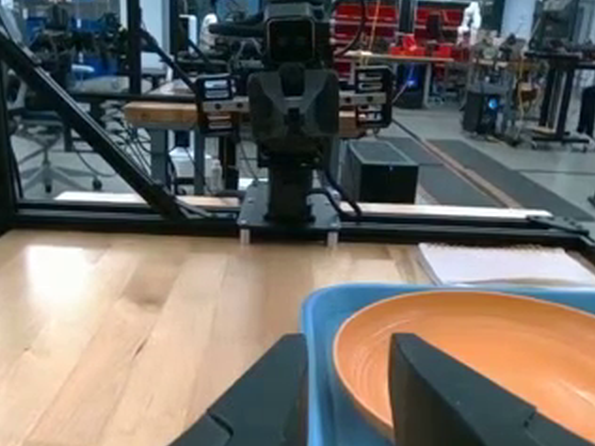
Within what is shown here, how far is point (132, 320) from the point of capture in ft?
1.734

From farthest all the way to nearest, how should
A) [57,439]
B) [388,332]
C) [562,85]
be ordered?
[562,85]
[388,332]
[57,439]

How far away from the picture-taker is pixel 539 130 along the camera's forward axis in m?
5.422

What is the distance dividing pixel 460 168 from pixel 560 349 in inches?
162.94

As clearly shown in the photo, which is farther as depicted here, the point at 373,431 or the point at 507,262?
the point at 507,262

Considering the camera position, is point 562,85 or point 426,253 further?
point 562,85

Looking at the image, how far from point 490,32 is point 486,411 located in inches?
232.12

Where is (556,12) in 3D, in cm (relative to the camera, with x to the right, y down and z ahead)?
(218.4, -177.0, 524.2)

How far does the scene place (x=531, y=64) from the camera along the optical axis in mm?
5421

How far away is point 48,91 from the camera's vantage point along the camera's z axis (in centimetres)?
73.0

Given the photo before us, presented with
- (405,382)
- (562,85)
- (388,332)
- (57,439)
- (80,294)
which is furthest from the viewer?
(562,85)

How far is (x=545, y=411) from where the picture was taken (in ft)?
1.353

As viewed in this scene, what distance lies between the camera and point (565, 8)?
5.278 m

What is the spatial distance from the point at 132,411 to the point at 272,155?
1.357 ft

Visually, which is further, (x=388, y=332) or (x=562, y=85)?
(x=562, y=85)

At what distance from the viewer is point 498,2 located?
17.875ft

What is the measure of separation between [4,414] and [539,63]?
5684 mm

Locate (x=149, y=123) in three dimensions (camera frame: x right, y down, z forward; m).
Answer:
(-0.471, -0.314, 1.951)

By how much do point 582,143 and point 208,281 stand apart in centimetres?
546.3

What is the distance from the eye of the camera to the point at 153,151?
2.069 meters

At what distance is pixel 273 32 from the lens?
612 millimetres

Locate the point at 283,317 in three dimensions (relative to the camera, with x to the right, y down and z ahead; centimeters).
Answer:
(-1.3, 8.7, 55.1)

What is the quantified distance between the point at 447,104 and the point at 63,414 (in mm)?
5881
